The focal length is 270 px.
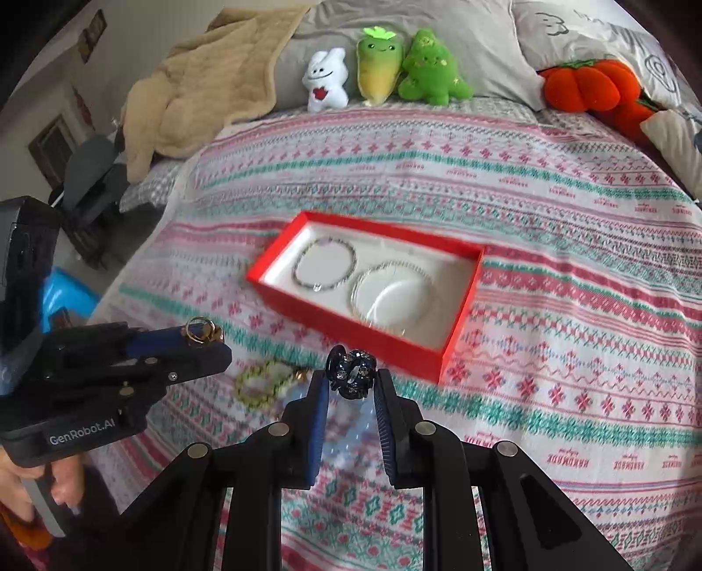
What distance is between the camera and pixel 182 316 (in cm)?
27.4

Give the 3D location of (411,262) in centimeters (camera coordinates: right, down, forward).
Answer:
(4.8, -3.7, 21.5)

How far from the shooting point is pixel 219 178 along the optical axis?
1.608 ft

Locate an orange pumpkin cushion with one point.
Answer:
[592, 88]

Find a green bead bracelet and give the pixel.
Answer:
(259,384)

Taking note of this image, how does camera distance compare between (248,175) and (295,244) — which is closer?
(295,244)

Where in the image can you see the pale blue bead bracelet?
(351, 433)

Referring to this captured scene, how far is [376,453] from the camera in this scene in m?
0.175

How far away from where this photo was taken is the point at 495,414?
0.166 metres

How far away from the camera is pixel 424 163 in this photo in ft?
1.044

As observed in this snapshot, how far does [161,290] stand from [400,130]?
426mm

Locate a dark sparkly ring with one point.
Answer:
(352, 371)

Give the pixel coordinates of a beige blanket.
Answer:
(198, 88)

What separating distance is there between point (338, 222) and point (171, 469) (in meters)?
0.233

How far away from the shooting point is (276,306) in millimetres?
247

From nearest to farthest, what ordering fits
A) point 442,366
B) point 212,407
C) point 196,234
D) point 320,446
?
1. point 320,446
2. point 442,366
3. point 212,407
4. point 196,234

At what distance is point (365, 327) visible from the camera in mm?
172

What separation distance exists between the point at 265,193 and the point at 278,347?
24.5 centimetres

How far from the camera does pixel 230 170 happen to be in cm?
47.6

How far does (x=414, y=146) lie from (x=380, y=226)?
0.680ft

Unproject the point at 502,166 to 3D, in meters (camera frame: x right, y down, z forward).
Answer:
(0.201, -0.191, 0.287)
